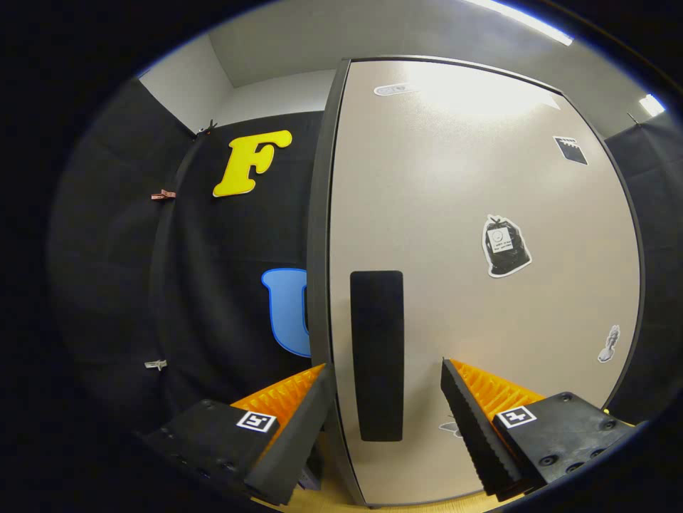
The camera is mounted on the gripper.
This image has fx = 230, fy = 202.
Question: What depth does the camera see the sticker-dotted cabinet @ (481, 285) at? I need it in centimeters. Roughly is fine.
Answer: 14 cm.

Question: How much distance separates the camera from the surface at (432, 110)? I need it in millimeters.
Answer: 164 mm.

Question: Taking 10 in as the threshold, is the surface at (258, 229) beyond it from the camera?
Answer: Yes.

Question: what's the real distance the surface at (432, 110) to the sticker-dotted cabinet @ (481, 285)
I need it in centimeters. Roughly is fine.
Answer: 19 cm.

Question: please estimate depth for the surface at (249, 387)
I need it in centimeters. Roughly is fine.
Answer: 57 cm.

